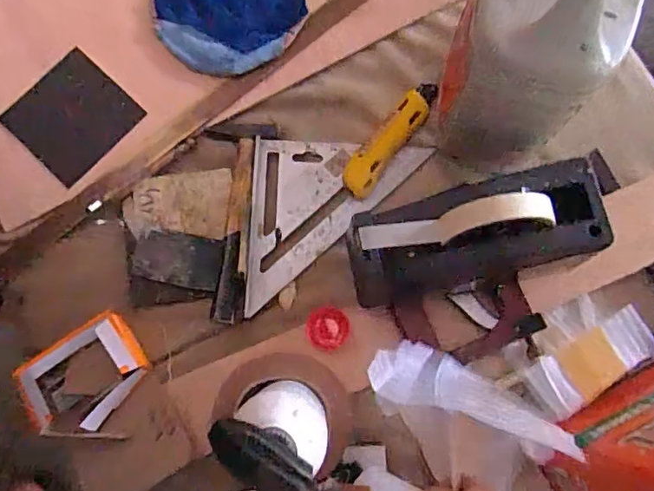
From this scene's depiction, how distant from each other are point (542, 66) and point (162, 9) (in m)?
0.403

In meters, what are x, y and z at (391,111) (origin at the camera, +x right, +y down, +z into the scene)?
(0.067, -0.138, 0.565)

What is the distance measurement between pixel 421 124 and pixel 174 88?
0.848ft

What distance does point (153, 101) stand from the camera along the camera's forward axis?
22.31 inches

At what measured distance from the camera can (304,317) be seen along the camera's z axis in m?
0.523

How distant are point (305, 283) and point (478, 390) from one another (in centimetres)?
18.7

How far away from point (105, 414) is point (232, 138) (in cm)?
29.0

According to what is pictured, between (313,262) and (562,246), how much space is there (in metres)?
0.225

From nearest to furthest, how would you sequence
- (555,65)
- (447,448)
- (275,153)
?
(555,65)
(447,448)
(275,153)

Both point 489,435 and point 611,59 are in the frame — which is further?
point 489,435

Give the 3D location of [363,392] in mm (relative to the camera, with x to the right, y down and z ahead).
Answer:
(35, 140, 516)

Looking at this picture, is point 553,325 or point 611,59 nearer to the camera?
point 611,59

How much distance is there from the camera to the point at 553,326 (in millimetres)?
521

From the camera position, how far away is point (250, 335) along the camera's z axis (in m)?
0.523

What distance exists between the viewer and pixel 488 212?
0.408 meters

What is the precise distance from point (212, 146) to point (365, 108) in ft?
0.532

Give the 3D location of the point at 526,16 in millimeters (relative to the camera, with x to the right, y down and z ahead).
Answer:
(132, -152, 363)

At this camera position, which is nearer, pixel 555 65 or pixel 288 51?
pixel 555 65

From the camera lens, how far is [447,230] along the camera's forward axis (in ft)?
1.391

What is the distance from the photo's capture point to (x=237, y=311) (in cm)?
51.3

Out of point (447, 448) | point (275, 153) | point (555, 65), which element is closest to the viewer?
point (555, 65)

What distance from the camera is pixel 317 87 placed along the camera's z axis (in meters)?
0.575

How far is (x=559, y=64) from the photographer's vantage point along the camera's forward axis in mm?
356
